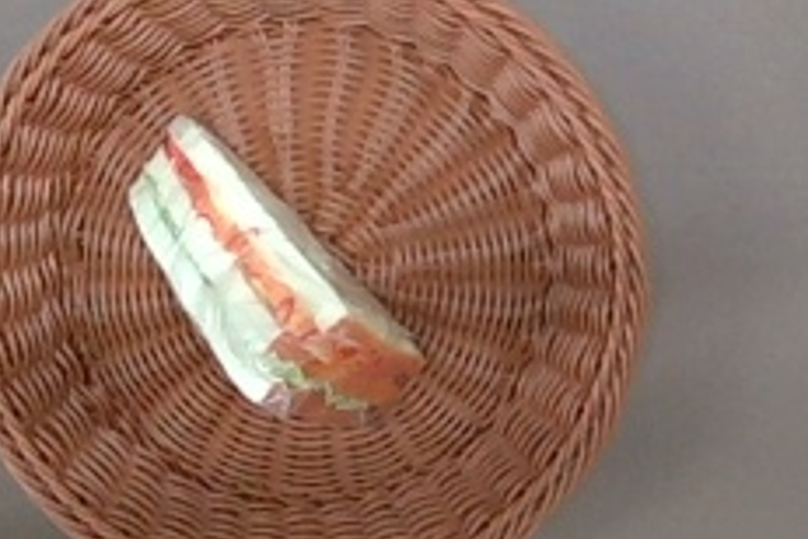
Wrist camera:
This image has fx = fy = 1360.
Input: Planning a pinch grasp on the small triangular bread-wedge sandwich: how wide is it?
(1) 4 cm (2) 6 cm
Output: 2
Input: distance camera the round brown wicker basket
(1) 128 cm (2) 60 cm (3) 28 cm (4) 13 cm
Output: 2
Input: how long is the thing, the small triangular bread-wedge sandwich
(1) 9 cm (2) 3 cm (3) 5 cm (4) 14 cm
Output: 4
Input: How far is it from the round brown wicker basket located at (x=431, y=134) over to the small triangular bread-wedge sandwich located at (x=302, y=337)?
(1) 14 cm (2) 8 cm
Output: 1
